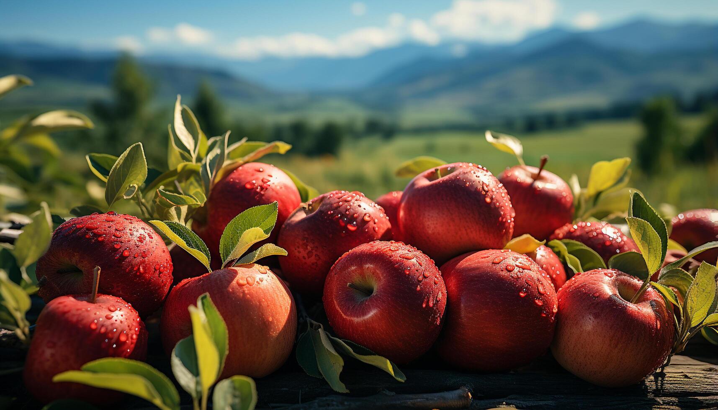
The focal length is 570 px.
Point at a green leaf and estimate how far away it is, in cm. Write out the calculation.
Pixel: (208, 341)
Edge pixels: (205, 293), (207, 396)
Size in pixels = sqrt((207 - 205)^2 + (396 - 293)^2) = 103 px
True size: about 5.1 cm
Distance = focal length * true size / size in pixels = 570 * 5.1 / 103 = 28.2 cm
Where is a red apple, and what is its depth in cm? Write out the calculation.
Pixel: (115, 258)
Edge pixels: (43, 255), (171, 266)
Size in pixels = sqrt((171 - 43)^2 + (266 - 255)^2) = 128 px
True size: about 8.1 cm
Distance = focal length * true size / size in pixels = 570 * 8.1 / 128 = 36.1 cm
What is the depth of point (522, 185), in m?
0.480
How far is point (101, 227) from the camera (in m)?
0.362
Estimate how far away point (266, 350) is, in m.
0.360
